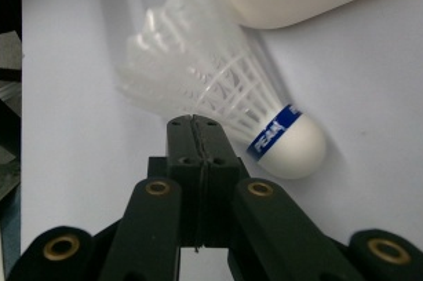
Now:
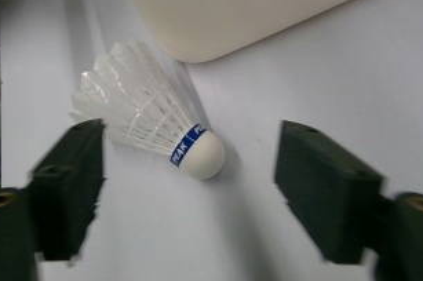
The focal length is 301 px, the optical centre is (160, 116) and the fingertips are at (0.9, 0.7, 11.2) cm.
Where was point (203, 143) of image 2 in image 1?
[300, 131]
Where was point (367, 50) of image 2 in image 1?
out of view
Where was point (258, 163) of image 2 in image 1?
[365, 164]
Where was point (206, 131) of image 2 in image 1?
[301, 115]
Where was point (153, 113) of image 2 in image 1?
[227, 86]
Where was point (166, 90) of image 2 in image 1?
[244, 56]
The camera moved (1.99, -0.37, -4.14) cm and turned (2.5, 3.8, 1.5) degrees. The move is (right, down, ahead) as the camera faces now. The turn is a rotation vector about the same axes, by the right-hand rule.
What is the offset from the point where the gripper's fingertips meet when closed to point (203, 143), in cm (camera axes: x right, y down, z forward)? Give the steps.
Same point in image 1: (300, 131)
Lens distortion: small
Without the rotation = (300, 131) rotated by (-2.5, -3.8, -1.5) degrees = (277, 140)
Parallax in x = 277 - 203 = 74 px
Pixels from centre = 277 - 160 = 117 px
Depth = (focal length * move right - pixels from centre * move ahead) / parallax = (301 * 1.99 - 117 * (-4.14)) / 74 = (598.99 - (-484.38)) / 74 = 1083.37 / 74 = 14.6 cm
Right of the camera = (x - centre x) * depth / focal length = (203 - 160) * 14.6 / 301 = 2.1 cm
Down from the camera = (y - centre y) * depth / focal length = (143 - 116) * 14.6 / 301 = 1.3 cm
Offset = (right, down, depth) - fingertips = (2.1, 1.3, 14.6) - (0.9, 0.7, 11.2) = (1.2, 0.6, 3.4) cm
Between the fingers? no
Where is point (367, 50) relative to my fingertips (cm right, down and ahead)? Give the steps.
Same point in image 1: out of view, so can't triangulate
Depth by eye ≈ 16.8 cm
Right of the camera ≈ 11.7 cm
Down from the camera ≈ -3.8 cm
Offset = (right, down, depth) - fingertips = (11.7, -3.8, 16.8) - (0.9, 0.7, 11.2) = (10.8, -4.5, 5.6) cm
Between the fingers? no
